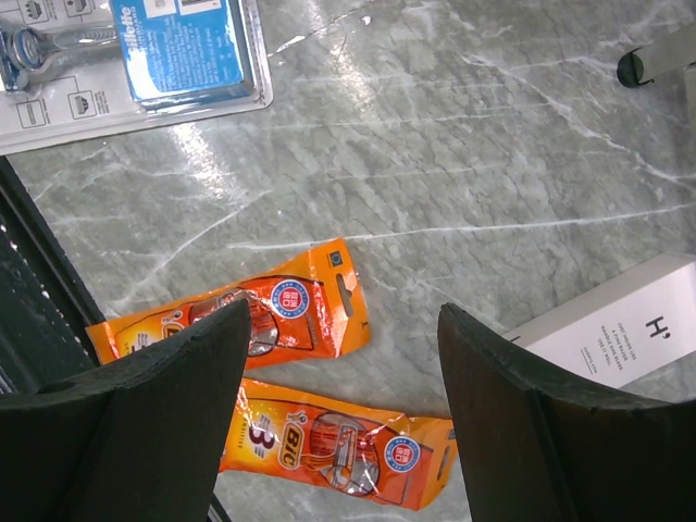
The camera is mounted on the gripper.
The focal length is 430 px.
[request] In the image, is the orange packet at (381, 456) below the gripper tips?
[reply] Yes.
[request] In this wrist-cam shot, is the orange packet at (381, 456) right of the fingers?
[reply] yes
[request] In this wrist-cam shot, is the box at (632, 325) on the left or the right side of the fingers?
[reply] It's right for the box at (632, 325).
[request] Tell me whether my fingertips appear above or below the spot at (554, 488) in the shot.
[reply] In the shot, the fingertips are above the spot at (554, 488).
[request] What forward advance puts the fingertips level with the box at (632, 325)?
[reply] The box at (632, 325): 61 mm.
